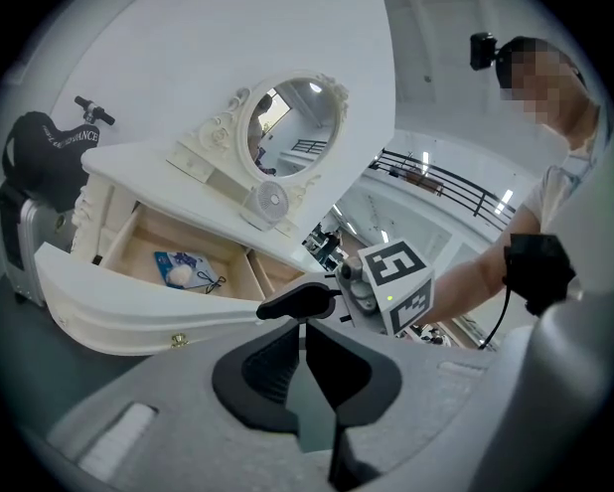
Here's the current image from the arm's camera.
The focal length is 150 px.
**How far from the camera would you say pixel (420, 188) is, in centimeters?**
It's about 241.4 centimeters away.

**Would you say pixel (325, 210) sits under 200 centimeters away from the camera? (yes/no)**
yes

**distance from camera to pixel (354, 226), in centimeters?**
Somewhere near 461.3 centimeters.

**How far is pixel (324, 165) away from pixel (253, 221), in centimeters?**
Best guess: 60.0 centimeters.

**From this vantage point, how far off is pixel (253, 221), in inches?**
Pixel (253, 221) sits about 20.2 inches away.

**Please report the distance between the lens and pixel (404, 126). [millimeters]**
3132 millimeters from the camera.

